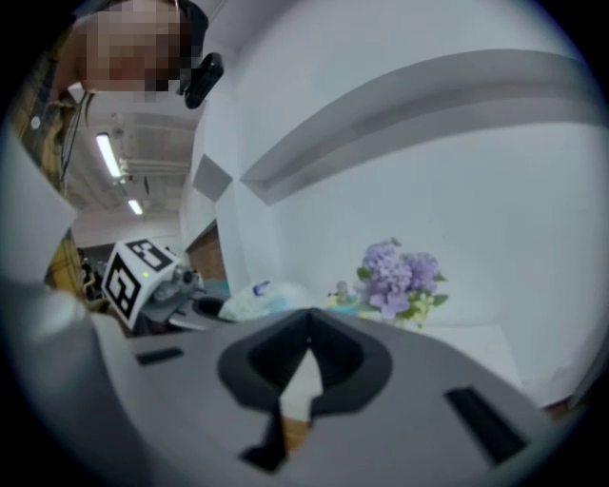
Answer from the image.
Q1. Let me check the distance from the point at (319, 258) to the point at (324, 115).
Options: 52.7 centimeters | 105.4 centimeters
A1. 52.7 centimeters

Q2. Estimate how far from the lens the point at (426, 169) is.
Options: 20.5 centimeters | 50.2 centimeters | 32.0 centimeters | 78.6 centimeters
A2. 32.0 centimeters

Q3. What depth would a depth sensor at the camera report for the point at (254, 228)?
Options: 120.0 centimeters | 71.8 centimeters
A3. 71.8 centimeters

